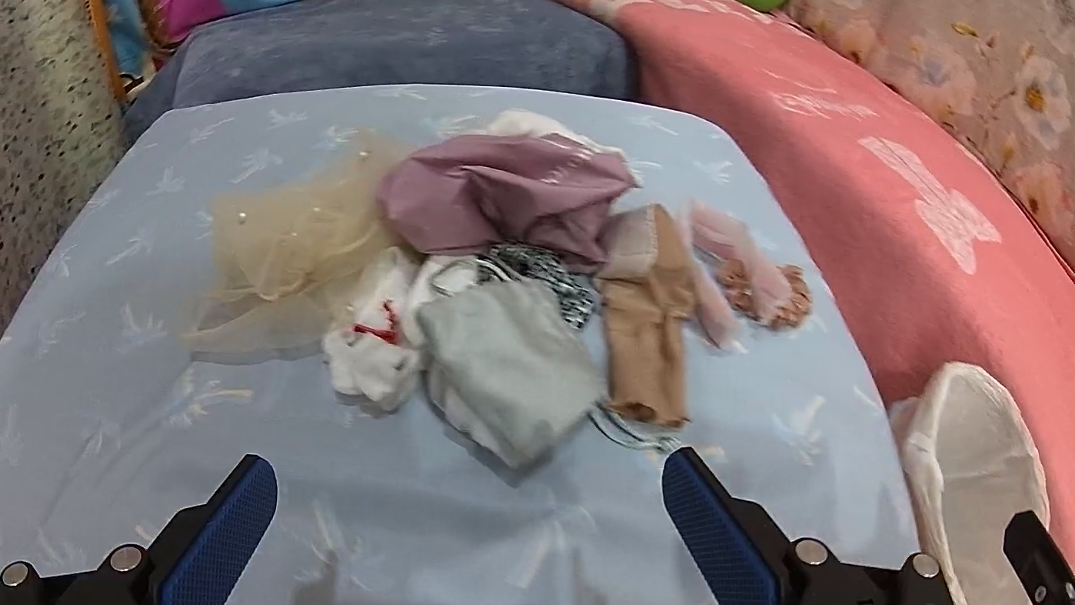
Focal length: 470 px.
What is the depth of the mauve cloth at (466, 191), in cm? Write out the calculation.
Physical size ≈ 12.1 cm
Opposite edges: (380, 182), (611, 207)
Size in pixels = √((611 − 380)² + (207 − 182)²) = 232 px
Depth = focal length × physical size / size in pixels = 470 × 12.1 / 232 = 24.5 cm
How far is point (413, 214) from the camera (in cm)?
22.8
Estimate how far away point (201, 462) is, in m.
0.204
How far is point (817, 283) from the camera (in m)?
0.303
